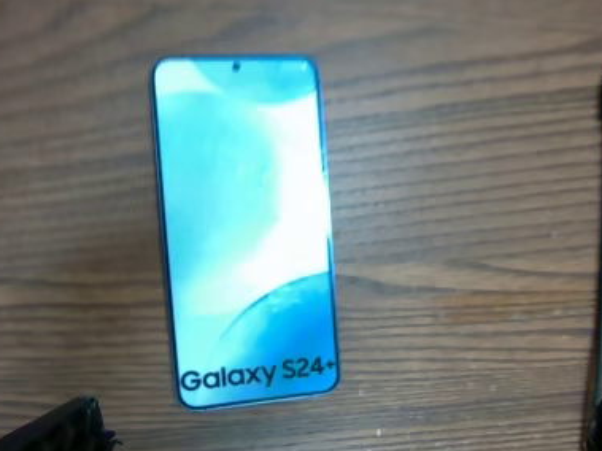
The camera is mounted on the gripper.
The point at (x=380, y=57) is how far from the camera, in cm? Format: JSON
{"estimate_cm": 25.7}
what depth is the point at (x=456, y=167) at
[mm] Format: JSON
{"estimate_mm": 261}
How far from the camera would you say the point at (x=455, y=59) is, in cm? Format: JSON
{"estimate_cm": 26.2}
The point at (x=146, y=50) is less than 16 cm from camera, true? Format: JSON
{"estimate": false}
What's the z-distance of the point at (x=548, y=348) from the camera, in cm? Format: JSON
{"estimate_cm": 26.7}
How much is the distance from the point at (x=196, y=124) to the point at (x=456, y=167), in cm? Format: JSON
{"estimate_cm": 13.0}
